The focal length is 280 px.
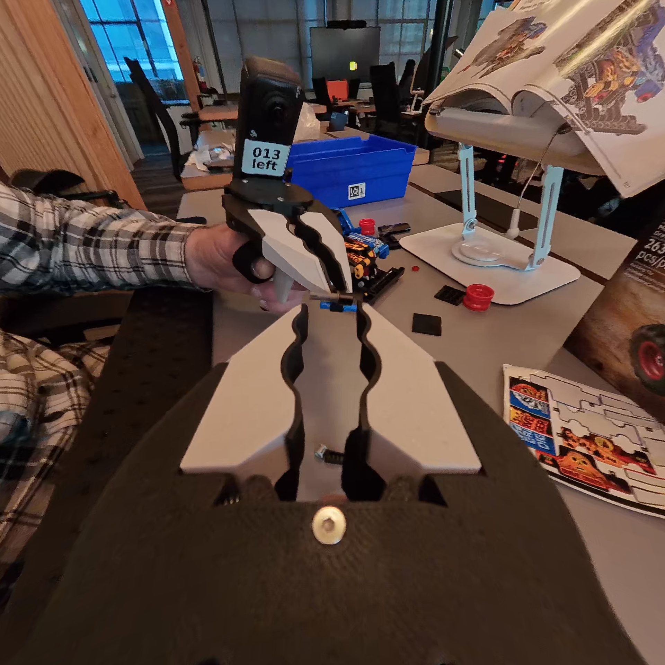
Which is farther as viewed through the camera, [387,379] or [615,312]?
[615,312]

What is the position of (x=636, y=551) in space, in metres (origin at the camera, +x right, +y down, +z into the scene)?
(0.181, 0.131, 0.167)

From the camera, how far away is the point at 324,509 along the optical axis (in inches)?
2.03

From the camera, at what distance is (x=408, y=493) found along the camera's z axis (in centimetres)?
5.8

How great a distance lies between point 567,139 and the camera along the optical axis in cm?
24.2

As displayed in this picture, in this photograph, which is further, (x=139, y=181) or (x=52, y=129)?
(x=139, y=181)

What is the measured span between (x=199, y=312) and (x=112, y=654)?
32.7cm

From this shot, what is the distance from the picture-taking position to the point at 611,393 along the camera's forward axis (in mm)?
246

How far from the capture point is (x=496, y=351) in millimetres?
291

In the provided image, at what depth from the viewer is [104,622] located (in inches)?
1.54

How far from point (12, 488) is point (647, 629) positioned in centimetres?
40.0

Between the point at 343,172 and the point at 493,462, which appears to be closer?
the point at 493,462

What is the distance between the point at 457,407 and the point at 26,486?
1.002 ft

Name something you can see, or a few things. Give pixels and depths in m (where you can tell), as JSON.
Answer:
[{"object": "part-built truck", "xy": [363, 251], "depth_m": 0.348}, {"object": "blue pin", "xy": [350, 308]}, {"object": "red hub", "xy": [478, 296], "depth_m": 0.328}, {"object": "blue bin", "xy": [349, 173], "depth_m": 0.577}]

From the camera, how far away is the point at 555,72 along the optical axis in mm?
231

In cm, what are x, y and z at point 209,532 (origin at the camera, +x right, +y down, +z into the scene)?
(-2.1, 3.4, 4.8)

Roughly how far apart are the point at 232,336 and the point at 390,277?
21.7 centimetres

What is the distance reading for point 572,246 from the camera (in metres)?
0.454
